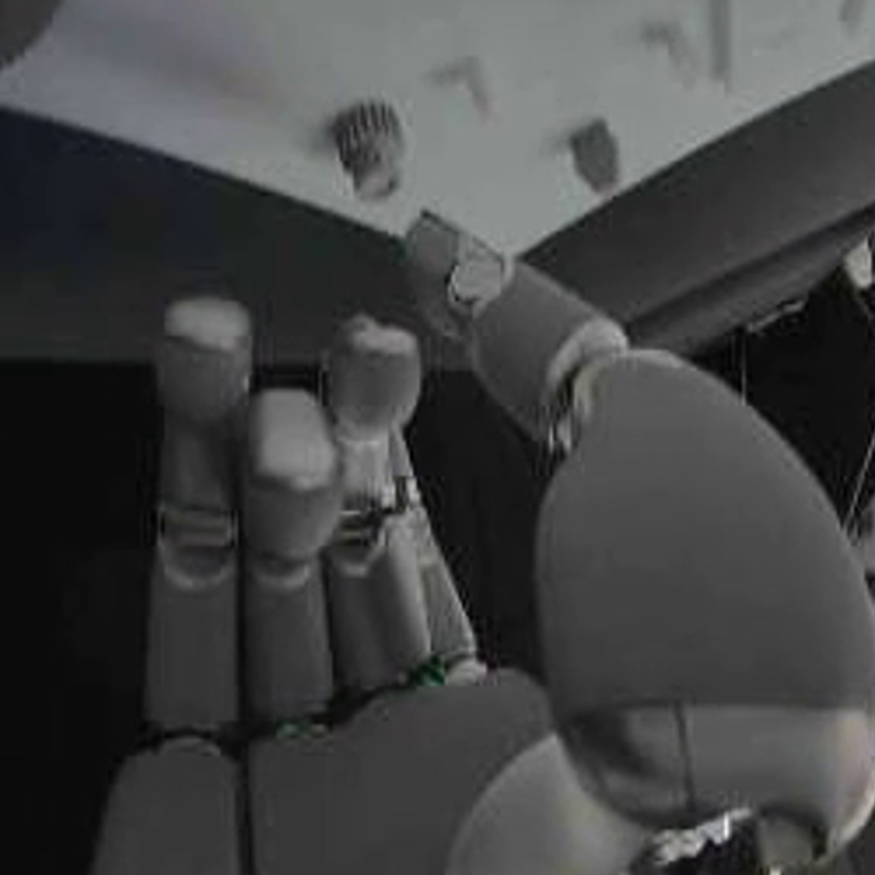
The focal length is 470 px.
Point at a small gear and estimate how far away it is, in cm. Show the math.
Pixel: (376, 145)
Edge pixels: (341, 166), (404, 135)
Apparent size = √((404 − 341)² + (166 − 135)²) = 70 px
Real size ≈ 2.1 cm
Depth = focal length × real size ÷ apparent size = 470 × 2.1 ÷ 70 = 14.1 cm
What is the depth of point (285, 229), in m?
0.181
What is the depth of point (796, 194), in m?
0.373
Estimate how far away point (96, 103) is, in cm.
8.6
